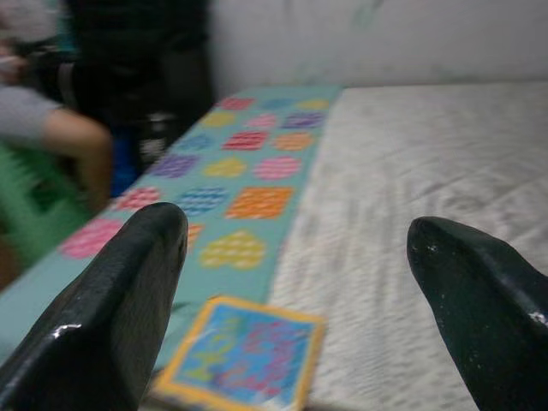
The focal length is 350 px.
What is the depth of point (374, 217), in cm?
70.0
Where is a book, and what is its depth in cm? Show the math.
Location: (249, 366)
Endpoints: (181, 343), (313, 373)
Size in the image = √((313 - 181)² + (373 - 343)²) = 135 px
Real size ≈ 18.8 cm
Distance = focal length × real size / size in the image = 350 × 18.8 / 135 = 48.7 cm
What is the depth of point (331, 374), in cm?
44.1
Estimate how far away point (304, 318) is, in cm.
50.8
